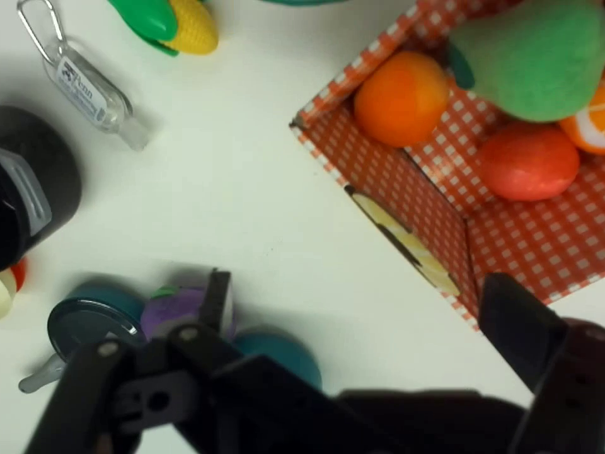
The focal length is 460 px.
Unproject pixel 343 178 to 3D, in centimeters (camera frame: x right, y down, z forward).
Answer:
(2.2, -2.7, 25.9)

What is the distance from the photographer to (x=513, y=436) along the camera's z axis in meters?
0.081

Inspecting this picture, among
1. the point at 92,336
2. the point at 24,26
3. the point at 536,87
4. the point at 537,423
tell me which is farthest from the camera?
the point at 92,336

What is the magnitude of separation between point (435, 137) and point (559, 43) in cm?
11.1

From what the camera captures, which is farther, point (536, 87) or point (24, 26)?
point (24, 26)

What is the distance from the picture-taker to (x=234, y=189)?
0.379 meters

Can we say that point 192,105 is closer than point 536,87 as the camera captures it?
No

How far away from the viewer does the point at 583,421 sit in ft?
0.274

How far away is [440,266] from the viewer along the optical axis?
26.1cm

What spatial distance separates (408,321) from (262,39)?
0.268m

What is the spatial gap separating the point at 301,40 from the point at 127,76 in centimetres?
13.5

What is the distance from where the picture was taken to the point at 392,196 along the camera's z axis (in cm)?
28.8

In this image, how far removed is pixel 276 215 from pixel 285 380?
0.298m

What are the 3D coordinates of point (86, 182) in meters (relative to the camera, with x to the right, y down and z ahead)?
(-0.188, -0.039, 0.390)

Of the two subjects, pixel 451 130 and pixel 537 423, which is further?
pixel 451 130

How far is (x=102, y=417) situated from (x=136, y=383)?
0.065ft

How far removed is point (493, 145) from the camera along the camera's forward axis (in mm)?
305

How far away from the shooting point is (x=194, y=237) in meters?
0.405

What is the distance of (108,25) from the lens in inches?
12.82

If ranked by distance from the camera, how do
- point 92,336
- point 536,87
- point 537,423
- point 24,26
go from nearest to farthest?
point 537,423 < point 536,87 < point 24,26 < point 92,336

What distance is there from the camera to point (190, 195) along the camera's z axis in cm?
38.6

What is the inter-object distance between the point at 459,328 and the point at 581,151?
180 mm

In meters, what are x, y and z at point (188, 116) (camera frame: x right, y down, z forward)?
(-0.089, -0.086, 0.353)
